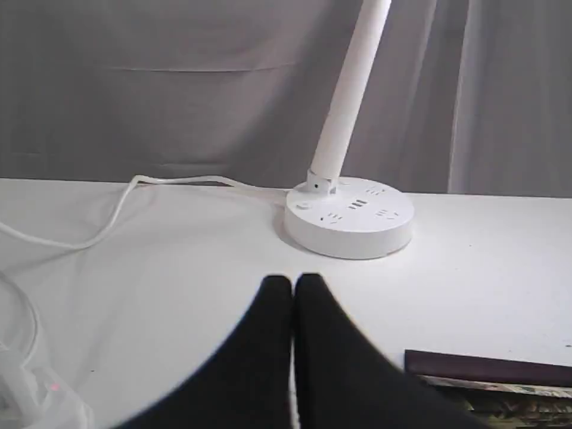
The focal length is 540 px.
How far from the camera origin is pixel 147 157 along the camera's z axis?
1.503 m

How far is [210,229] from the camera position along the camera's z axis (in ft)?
2.013

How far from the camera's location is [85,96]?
143.6 cm

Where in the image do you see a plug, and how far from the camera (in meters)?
(11, 375), 0.323 meters

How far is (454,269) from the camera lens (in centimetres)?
54.8

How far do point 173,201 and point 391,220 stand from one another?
27.7 centimetres

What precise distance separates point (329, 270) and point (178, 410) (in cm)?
47.9

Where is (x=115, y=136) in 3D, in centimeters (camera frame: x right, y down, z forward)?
(-47.0, -21.7, 147.9)

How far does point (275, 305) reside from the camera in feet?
0.327

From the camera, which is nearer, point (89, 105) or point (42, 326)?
point (42, 326)

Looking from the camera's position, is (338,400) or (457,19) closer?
(338,400)

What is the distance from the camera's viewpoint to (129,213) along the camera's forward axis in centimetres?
64.4

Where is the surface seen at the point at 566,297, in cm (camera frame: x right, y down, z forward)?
(26.2, 7.7, 51.0)

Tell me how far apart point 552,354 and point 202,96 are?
1167 mm

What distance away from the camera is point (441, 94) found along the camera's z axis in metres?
1.386

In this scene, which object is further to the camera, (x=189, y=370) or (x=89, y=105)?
(x=89, y=105)

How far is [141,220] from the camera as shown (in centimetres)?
63.2

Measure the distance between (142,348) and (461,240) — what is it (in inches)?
14.18
